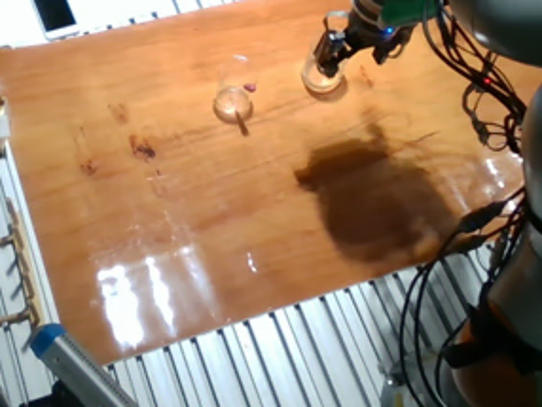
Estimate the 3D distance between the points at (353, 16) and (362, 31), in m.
0.026
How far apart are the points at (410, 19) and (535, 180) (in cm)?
54.1
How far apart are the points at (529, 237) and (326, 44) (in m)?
0.478
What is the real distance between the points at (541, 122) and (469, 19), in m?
0.191
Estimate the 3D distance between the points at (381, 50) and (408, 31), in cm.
6.8
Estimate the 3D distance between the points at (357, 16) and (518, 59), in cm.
36.8
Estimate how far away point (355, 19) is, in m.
1.212
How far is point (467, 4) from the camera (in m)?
0.881
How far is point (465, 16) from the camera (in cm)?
89.2
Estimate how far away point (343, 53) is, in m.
1.268
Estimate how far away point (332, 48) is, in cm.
124.3
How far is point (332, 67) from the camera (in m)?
1.300
